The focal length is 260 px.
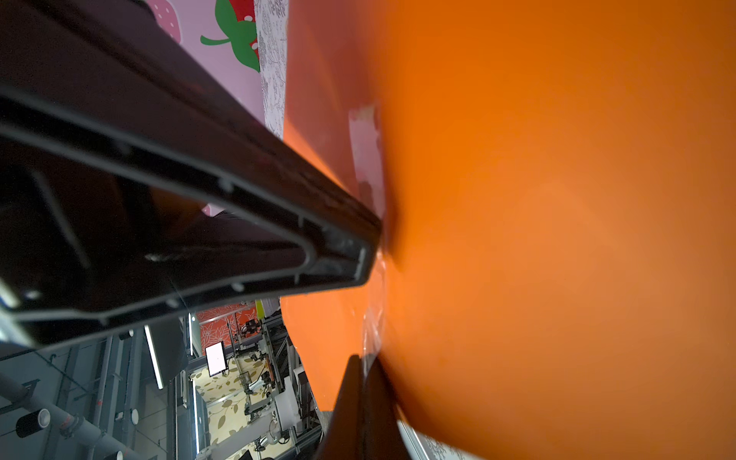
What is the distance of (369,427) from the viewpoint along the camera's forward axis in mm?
63

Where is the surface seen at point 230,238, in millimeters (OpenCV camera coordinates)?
(-37, 4, 71)

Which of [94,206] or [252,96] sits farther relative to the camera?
[252,96]

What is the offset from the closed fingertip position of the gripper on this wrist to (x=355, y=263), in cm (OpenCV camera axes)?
(-0.1, -4.2, -3.5)

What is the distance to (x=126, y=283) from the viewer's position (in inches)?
2.42

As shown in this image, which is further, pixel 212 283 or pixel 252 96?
pixel 252 96

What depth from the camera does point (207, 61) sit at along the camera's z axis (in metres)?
0.52

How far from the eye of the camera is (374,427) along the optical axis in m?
0.06

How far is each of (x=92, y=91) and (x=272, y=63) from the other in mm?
459

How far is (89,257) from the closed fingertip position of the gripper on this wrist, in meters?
0.08

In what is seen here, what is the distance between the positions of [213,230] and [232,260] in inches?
0.73

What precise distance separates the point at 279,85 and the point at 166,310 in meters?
0.42

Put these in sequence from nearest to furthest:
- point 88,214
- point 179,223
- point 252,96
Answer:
1. point 88,214
2. point 179,223
3. point 252,96

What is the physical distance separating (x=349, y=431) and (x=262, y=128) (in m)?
0.07

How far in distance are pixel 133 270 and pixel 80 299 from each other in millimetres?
10

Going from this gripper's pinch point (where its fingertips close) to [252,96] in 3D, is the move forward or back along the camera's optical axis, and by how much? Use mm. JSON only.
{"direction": "forward", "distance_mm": 498}

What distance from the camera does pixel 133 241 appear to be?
0.216ft

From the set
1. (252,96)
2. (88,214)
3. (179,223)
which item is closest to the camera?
(88,214)

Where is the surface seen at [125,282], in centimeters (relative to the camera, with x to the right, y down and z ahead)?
(-5.7, 1.3, 6.1)

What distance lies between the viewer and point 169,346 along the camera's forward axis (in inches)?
32.76

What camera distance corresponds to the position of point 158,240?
7.1cm

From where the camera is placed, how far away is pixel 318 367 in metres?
0.16

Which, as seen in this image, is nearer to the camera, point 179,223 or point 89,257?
point 89,257

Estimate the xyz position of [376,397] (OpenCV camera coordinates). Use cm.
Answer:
(0.3, 4.5, 7.2)

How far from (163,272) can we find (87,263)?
0.01 m

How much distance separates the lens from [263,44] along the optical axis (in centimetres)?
44.3
